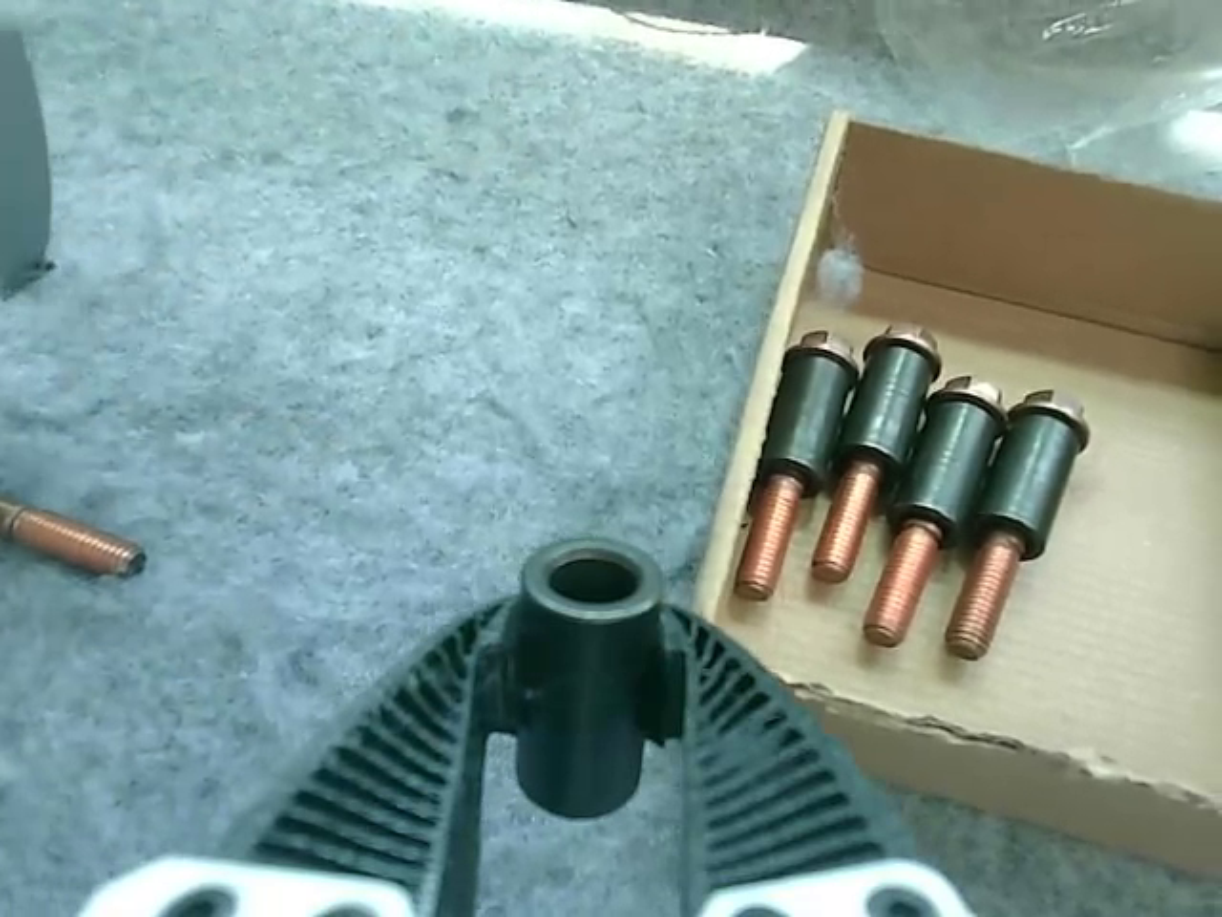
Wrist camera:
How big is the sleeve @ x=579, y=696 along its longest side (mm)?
39 millimetres
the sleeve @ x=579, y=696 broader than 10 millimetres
yep
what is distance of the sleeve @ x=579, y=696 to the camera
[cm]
11.0 centimetres
